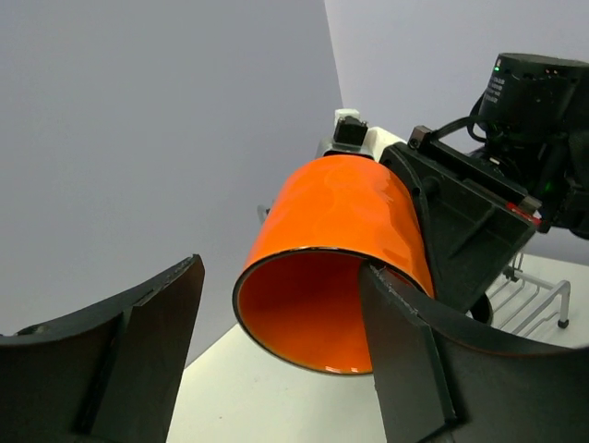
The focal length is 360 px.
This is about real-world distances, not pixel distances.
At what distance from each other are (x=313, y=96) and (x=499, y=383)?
83.6cm

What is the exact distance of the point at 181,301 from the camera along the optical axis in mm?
125

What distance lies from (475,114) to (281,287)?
211mm

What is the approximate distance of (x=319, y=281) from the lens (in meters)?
0.215

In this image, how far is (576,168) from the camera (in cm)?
25.8

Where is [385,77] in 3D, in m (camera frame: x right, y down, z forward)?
(0.202, -0.320, 0.802)

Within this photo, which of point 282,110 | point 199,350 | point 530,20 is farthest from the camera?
point 282,110

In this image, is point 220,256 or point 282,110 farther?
point 282,110

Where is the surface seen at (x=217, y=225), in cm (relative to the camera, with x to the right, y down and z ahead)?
(-14.8, 0.7, 69.6)

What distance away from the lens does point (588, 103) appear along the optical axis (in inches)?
9.69

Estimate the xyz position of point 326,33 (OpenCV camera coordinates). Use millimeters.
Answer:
(73, -430, 825)

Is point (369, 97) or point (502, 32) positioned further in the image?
point (369, 97)

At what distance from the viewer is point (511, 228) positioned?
203 millimetres

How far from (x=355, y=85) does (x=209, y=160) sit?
42.1cm

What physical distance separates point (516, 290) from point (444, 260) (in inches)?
23.12

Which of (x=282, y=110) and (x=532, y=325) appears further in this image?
(x=282, y=110)

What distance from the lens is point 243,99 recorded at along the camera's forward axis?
0.690 meters

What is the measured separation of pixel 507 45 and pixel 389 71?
23.2 centimetres

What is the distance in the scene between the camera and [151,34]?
54.5 centimetres

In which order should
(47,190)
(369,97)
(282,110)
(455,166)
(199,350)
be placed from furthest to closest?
(369,97), (282,110), (199,350), (47,190), (455,166)

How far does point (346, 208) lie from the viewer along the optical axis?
157mm

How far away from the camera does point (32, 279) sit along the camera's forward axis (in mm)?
489

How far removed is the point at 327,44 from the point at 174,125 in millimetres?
438
